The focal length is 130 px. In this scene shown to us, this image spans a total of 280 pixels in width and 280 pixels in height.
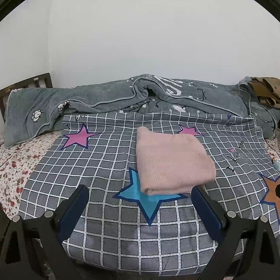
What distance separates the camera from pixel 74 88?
70.7cm

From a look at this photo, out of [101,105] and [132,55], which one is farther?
[132,55]

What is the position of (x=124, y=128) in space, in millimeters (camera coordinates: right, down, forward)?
(-68, -54, 598)

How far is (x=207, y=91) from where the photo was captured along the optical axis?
65.7cm

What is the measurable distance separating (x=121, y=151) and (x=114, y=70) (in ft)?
2.389

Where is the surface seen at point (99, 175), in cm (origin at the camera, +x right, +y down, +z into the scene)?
(-11.2, 9.7, 34.7)

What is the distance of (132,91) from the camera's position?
2.052 feet

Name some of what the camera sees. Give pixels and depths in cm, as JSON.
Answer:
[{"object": "rumpled grey blanket", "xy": [120, 97], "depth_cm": 62.0}, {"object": "pink knit garment", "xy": [172, 159], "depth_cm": 32.7}, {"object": "grey checked sheet", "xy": [103, 168], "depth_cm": 37.3}]

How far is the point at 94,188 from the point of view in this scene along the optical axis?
1.008 feet

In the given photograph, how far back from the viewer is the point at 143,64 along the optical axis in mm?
851

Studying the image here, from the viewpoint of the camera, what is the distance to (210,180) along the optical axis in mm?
266

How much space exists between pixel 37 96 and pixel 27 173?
1.683 ft

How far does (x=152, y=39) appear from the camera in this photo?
74.2 cm

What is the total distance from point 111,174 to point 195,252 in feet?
0.951

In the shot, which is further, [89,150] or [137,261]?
[89,150]

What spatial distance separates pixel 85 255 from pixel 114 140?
1.305 ft

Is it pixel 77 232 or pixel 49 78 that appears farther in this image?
pixel 49 78

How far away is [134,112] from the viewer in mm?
591
